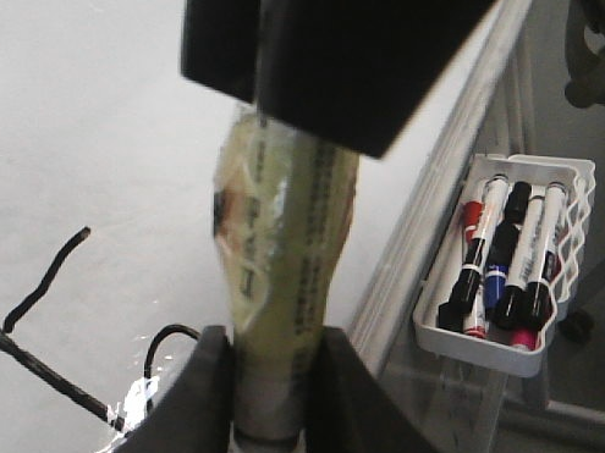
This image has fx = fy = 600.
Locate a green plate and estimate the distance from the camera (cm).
I can't answer that: there isn't a green plate in the photo.

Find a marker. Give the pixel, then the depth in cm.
(280,286), 9.6 centimeters

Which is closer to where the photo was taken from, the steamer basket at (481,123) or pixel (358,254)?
This photo doesn't show any steamer basket.

